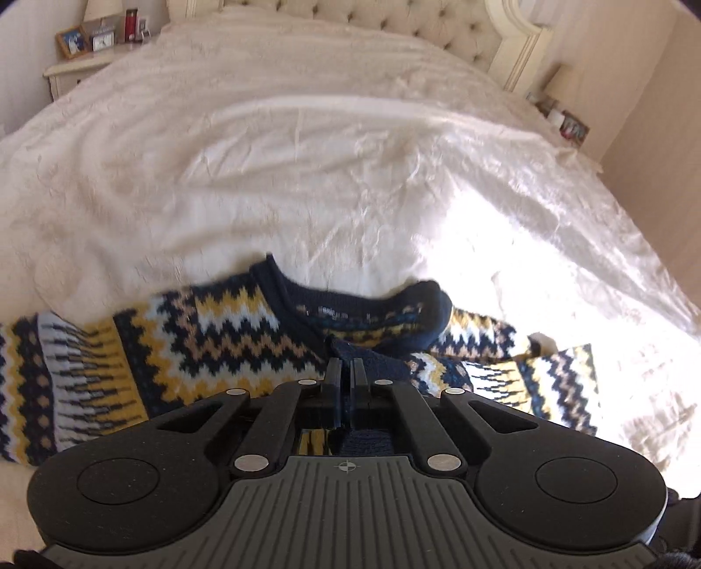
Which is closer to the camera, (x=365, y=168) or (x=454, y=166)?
(x=365, y=168)

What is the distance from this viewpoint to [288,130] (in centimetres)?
48.1

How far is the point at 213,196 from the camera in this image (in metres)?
0.327

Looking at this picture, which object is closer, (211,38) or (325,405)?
(325,405)

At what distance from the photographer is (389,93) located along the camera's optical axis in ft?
2.497

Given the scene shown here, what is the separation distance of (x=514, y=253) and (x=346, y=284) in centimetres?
27.0

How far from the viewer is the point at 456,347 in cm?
31.3

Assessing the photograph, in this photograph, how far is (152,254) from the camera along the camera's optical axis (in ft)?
0.888

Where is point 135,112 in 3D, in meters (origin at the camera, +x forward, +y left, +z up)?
(0.437, 0.390, 0.332)

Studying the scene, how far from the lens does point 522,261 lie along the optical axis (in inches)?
16.73

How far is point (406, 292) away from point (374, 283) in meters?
0.035

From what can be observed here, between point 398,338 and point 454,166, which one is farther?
point 454,166

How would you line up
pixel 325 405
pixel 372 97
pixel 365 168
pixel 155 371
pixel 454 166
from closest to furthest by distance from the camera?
1. pixel 325 405
2. pixel 155 371
3. pixel 365 168
4. pixel 454 166
5. pixel 372 97

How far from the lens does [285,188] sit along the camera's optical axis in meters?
0.375

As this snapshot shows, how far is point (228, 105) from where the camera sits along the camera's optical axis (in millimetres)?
498

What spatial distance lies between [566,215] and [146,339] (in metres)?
0.765

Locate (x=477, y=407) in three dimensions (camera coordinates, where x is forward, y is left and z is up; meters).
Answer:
(0.087, -0.038, -0.034)

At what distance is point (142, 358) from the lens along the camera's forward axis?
226 mm

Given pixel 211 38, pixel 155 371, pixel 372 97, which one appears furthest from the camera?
pixel 211 38

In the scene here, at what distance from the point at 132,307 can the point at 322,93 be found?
56.6 cm

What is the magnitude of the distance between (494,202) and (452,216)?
0.466 ft

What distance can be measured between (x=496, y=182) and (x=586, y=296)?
289 millimetres

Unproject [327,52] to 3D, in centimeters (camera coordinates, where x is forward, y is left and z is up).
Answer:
(85.0, 6.3, 78.0)
